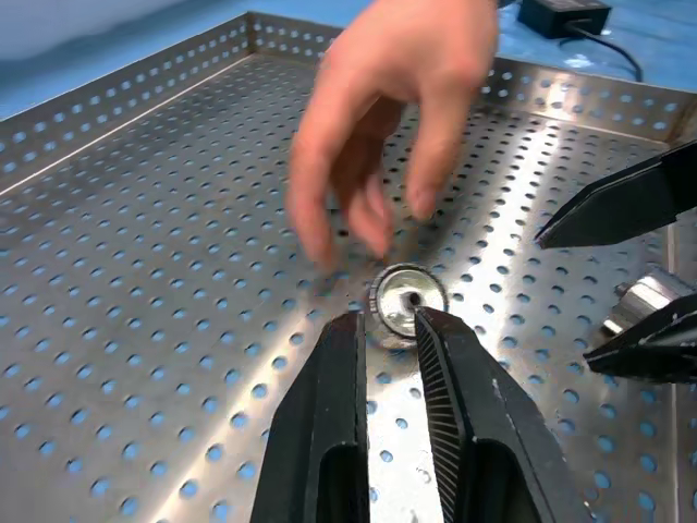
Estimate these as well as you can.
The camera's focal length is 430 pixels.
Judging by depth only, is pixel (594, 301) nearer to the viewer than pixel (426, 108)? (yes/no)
no

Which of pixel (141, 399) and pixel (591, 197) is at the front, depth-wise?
Looking at pixel (141, 399) and pixel (591, 197), what sits nearer the lens is pixel (591, 197).

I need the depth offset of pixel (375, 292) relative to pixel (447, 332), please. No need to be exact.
From the viewpoint, pixel (375, 292) is farther than pixel (447, 332) by approximately 13 cm.

